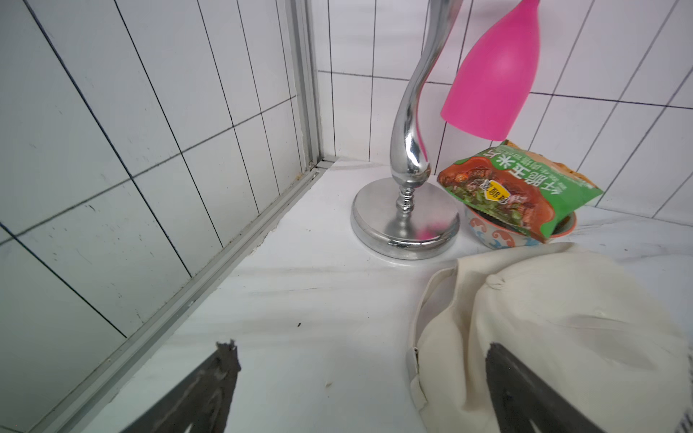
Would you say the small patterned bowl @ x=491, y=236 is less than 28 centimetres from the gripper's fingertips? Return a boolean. True
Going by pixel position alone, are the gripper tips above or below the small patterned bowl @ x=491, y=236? Below
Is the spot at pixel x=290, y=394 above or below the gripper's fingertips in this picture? Below
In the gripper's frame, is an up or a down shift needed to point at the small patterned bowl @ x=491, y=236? Down
